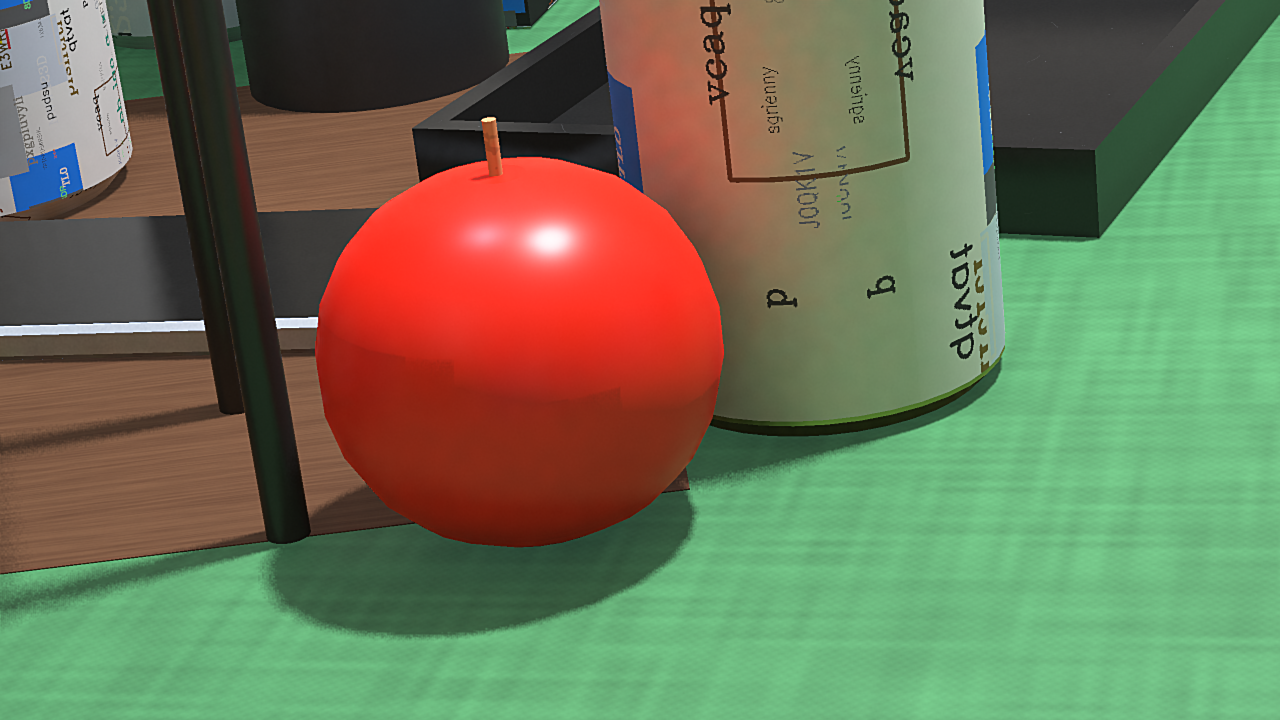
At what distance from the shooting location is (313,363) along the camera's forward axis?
0.618 metres

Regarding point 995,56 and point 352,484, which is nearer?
point 352,484

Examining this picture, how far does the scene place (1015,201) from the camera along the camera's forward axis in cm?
64.2

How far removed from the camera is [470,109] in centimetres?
71.5

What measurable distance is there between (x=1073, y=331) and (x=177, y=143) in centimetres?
18.7

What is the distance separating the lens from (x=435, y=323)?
484 millimetres

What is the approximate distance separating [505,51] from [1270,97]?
0.225 m

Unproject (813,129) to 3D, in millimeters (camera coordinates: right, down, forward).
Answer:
(32, -42, 525)

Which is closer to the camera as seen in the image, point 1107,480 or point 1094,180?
point 1107,480

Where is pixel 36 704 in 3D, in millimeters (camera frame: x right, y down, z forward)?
(-103, 59, 484)

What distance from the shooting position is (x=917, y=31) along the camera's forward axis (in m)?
0.525

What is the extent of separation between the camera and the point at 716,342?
50.7 cm

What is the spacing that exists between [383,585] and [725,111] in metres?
0.107

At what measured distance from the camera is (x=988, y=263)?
0.557 metres

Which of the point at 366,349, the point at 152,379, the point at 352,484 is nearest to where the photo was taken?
the point at 366,349

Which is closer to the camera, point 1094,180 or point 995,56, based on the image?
point 1094,180

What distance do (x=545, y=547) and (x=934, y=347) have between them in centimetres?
8.7

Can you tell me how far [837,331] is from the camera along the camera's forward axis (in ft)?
1.771

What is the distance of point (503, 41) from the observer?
32.31 inches

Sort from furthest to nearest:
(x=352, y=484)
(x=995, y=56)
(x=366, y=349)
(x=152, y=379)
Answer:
(x=995, y=56)
(x=152, y=379)
(x=352, y=484)
(x=366, y=349)

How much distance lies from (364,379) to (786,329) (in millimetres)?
90

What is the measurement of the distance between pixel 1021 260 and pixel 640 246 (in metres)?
0.160

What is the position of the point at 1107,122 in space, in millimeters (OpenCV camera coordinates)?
(106, -54, 647)
